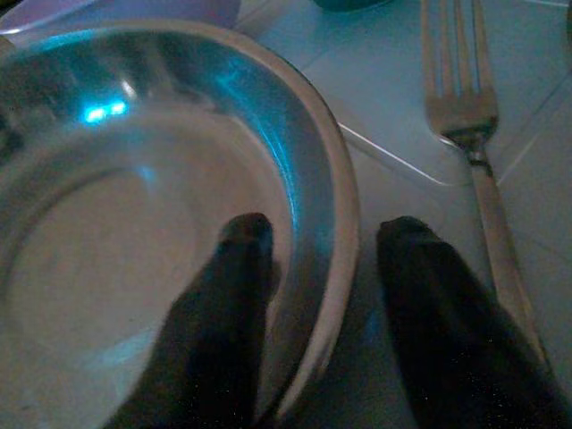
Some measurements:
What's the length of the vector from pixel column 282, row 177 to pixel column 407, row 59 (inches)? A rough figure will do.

Roughly 3 inches.

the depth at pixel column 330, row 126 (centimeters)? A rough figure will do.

Pixel column 330, row 126 sits about 10 centimeters away.

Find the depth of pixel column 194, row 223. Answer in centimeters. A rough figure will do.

About 13 centimeters.

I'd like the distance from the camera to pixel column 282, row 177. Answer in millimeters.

I'd estimate 125 millimeters.

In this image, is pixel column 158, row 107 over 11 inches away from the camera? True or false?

False

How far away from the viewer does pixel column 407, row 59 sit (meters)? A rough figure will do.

0.15 meters.

